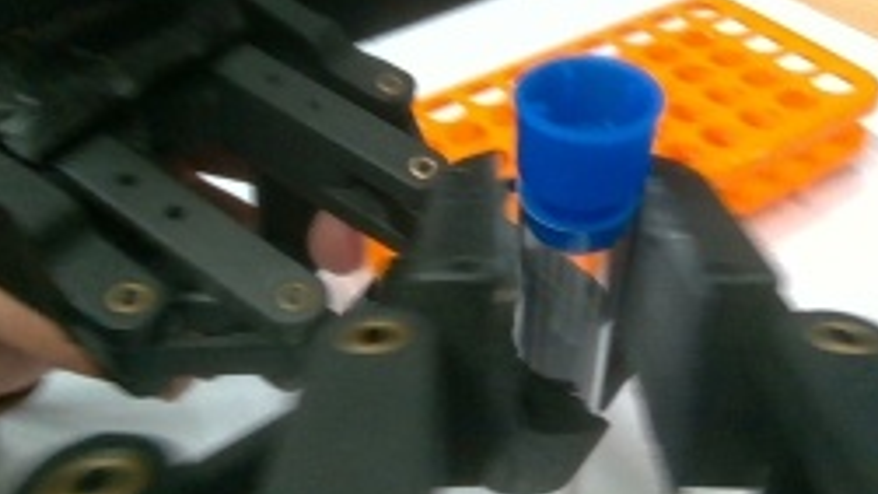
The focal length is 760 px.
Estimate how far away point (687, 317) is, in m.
0.075
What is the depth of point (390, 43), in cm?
51.6
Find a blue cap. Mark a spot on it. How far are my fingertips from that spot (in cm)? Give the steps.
Where the fingertips would meet: at (548, 222), depth ≈ 11.2 cm
Blue cap: at (589, 99), depth ≈ 7.8 cm
Ahead = object depth − fingertip depth = 7.8 − 11.2 = -3.4 cm
Right of the fingertips ≈ 0.2 cm
Down from the fingertips ≈ -1.5 cm
Total distance = √(ahead² + right² + down²) = √((-3.4)² + 0.2² + (-1.5)²) = 3.7 cm
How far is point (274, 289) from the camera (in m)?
0.113
